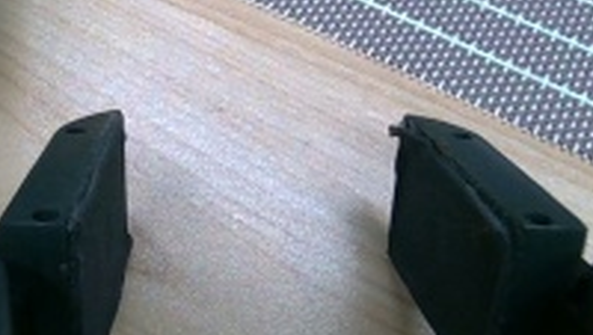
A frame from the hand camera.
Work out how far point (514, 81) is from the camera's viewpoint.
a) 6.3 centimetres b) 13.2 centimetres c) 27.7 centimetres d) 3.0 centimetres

b) 13.2 centimetres

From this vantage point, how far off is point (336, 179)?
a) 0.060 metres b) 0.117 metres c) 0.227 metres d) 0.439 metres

b) 0.117 metres

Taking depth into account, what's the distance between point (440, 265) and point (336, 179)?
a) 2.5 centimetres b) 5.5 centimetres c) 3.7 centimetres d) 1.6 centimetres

c) 3.7 centimetres

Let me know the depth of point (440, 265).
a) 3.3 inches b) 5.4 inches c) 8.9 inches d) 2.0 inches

a) 3.3 inches

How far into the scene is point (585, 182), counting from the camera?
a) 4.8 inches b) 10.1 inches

a) 4.8 inches

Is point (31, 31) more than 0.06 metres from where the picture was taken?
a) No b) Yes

b) Yes

